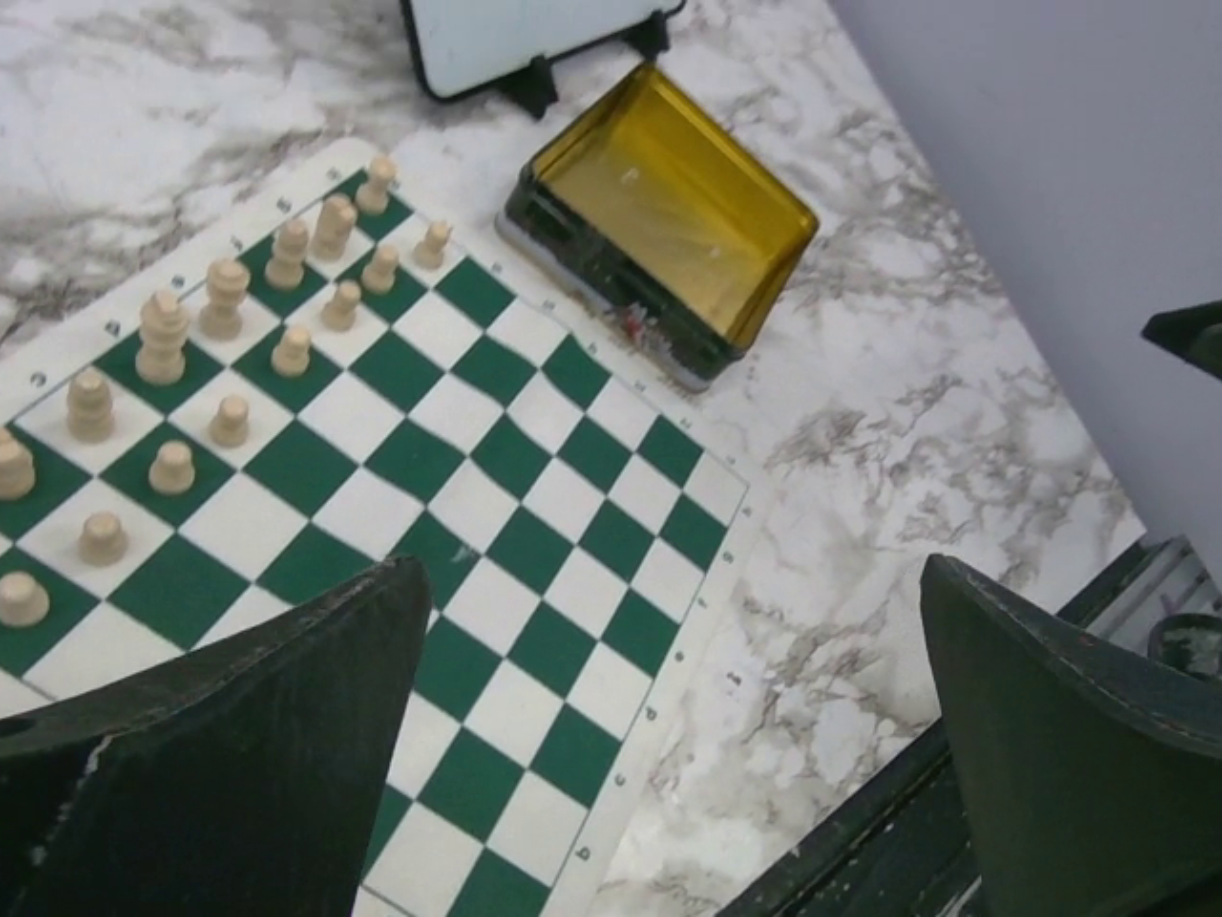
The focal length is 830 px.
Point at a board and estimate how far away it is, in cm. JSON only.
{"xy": [527, 480], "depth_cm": 44.5}
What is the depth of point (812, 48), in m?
0.823
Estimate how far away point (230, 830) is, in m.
0.087
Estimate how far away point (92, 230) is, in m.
0.375
